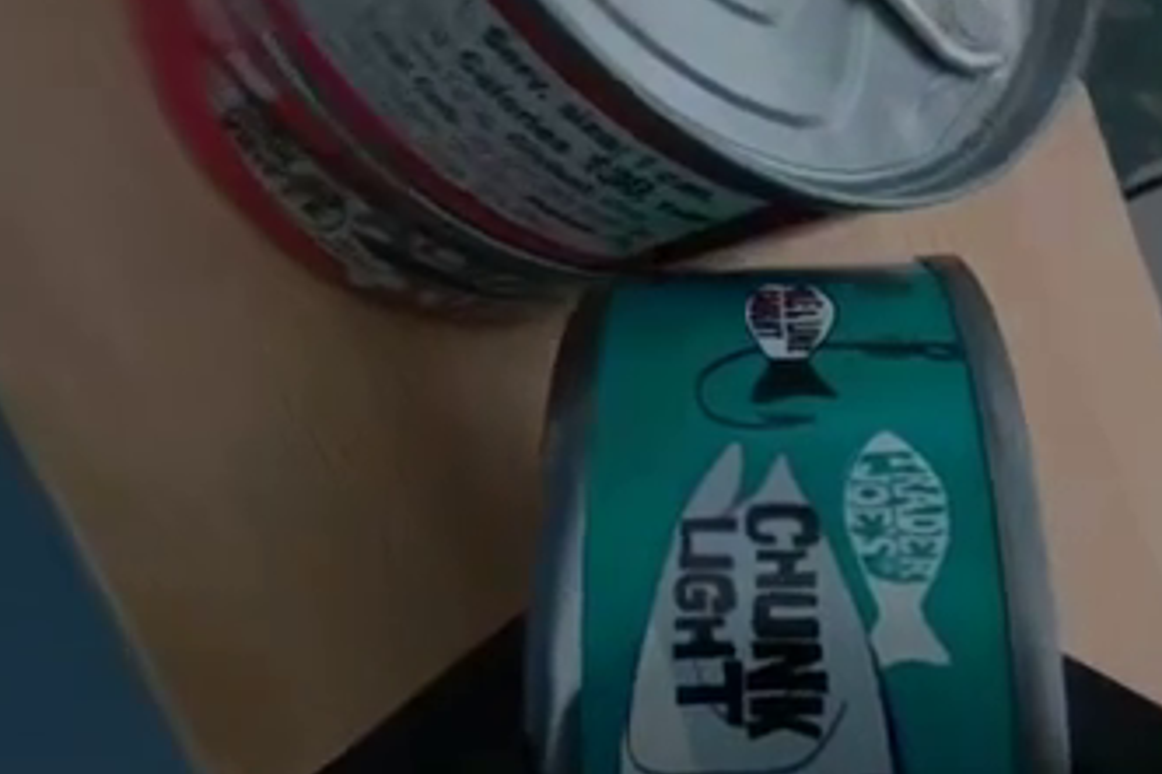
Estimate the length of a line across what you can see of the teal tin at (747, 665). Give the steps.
True size ~ 3.4 cm
Edge pixels: (529, 668), (1057, 661)
Size in pixels = sqrt((1057 - 529)**2 + (668 - 661)**2) = 528 px
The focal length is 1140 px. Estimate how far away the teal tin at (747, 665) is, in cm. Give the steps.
Distance = focal length * true size / size in pixels = 1140 * 3.4 / 528 = 7.3 cm
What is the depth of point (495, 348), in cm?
13.4
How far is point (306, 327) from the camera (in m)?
0.12
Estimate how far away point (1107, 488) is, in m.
0.20
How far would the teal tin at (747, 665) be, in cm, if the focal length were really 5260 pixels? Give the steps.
Distance = focal length * true size / size in pixels = 5260 * 3.4 / 528 = 33.9 cm
